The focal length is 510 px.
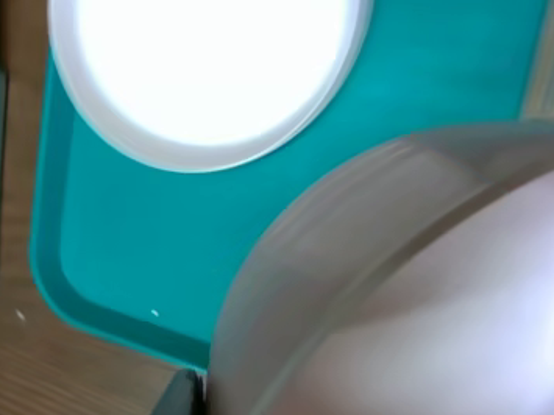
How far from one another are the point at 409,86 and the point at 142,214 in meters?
0.177

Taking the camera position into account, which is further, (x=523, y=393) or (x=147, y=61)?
(x=147, y=61)

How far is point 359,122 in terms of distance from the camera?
11.18 inches

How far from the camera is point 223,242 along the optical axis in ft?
1.032

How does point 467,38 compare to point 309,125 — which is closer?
point 467,38

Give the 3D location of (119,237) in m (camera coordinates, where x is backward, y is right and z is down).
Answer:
(-0.332, -0.107, 0.021)

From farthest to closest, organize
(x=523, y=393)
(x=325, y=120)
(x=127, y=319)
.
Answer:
(x=127, y=319) > (x=325, y=120) > (x=523, y=393)

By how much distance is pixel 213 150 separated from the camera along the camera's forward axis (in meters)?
0.291

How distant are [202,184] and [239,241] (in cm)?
4.2

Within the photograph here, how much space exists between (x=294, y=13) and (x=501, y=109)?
0.377 ft

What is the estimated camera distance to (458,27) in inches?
10.42

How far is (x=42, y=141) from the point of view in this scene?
0.322 meters

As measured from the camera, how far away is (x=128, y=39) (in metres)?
0.300

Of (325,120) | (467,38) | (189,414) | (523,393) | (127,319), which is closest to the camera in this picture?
(189,414)

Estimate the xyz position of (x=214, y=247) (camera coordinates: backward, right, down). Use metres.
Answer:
(-0.316, -0.040, 0.025)

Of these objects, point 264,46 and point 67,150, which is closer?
point 264,46

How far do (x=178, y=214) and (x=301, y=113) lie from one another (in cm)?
10.4

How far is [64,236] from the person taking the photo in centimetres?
34.3

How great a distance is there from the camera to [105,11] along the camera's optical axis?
0.300m

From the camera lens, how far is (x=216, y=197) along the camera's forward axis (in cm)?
31.1

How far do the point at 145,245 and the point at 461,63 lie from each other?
21.1 centimetres

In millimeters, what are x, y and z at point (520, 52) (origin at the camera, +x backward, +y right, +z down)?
(-260, 115, -74)

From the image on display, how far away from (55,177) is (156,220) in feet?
0.262
